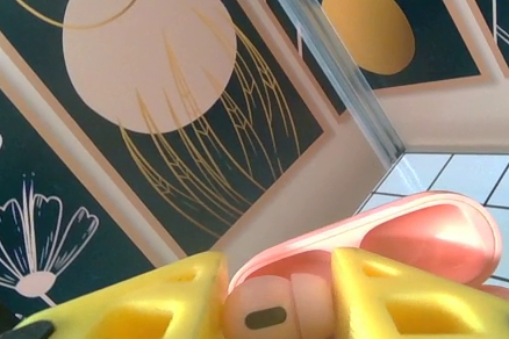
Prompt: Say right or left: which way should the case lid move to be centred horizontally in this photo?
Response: left

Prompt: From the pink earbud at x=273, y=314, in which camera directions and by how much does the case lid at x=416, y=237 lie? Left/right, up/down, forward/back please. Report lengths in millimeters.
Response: right 30, then up 9, then forward 15

